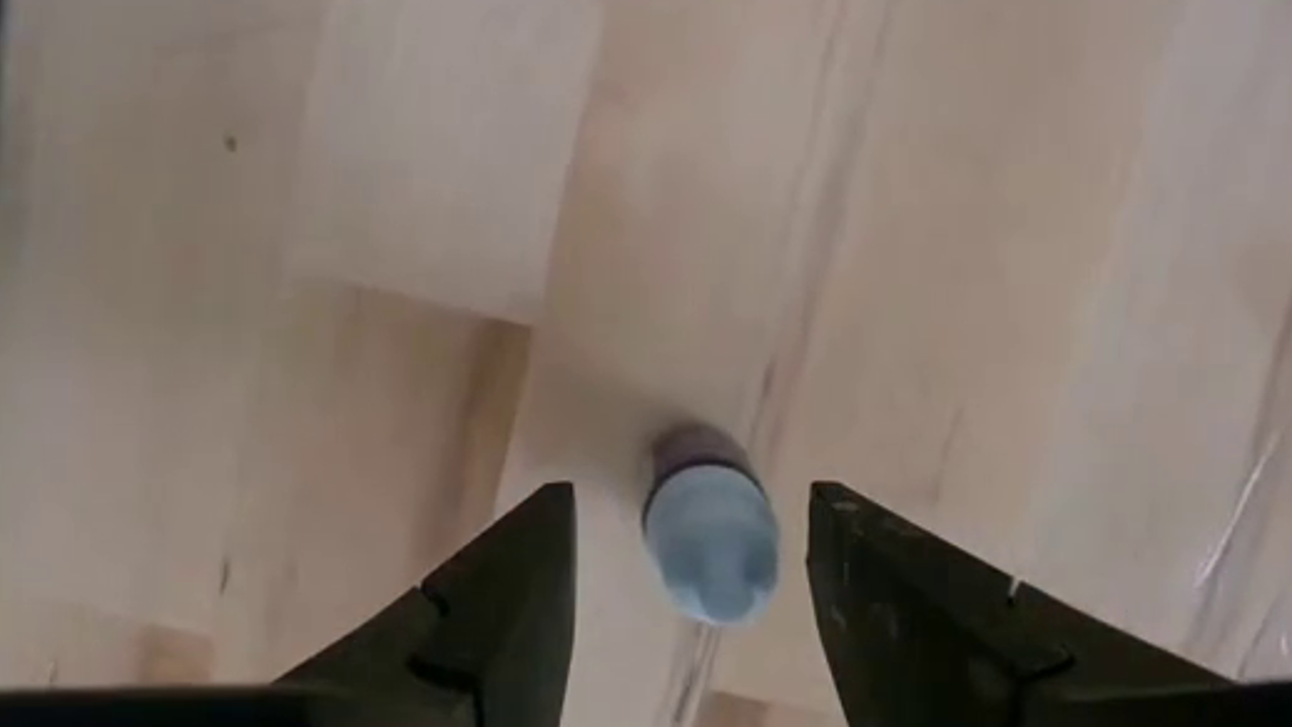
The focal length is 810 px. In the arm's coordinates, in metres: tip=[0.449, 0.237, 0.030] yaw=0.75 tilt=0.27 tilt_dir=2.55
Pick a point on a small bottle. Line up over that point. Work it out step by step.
Small bottle: at (708, 531)
Where the gripper would land: (700, 513)
Error right in the image ≈ 0.001 m
Error up in the image ≈ -0.001 m
Image right, in the arm's axes = (cos(yaw), sin(yaw)) = (cos(0.75), sin(0.75)) = (0.732, 0.682)
Image up, in the arm's axes = (-sin(yaw), cos(yaw)) = (-0.682, 0.732)
Move = error right × image right + error up × image up = 0.001 × (0.732, 0.682) + (-0.001) × (-0.682, 0.732) = (0.001, 0.000) m
Target = tip + move = (0.449, 0.237) + (0.001, 0.000) = (0.450, 0.237) m
Length of the move = √(0.001² + 0.000²) = 0.001 m
Lined up before moving (within 0.02 m)? 0.001 < 0.02, so yes
